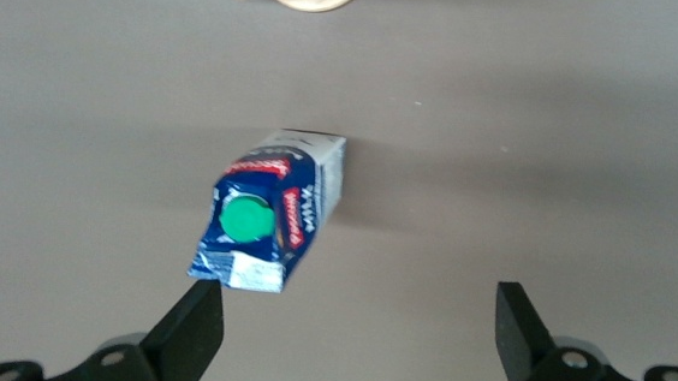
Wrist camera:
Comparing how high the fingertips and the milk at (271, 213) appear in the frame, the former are lower.
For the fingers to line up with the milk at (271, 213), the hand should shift 7.1 cm to the left.
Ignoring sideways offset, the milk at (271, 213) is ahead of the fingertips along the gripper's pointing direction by 15.8 cm.
